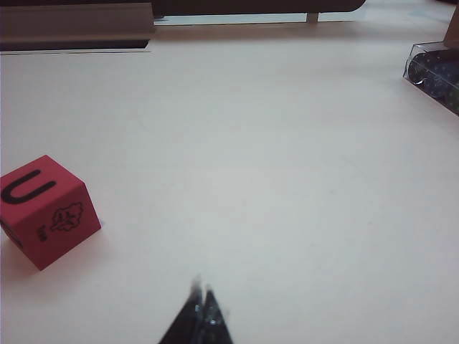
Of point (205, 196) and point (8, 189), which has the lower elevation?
It's point (205, 196).
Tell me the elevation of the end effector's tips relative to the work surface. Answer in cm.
The drop is 11 cm.
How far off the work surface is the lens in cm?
It's 20 cm up.
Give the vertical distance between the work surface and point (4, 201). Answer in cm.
Its height is 5 cm.
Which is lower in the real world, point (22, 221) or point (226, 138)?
It's point (226, 138).
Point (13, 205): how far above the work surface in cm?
It's 5 cm up.
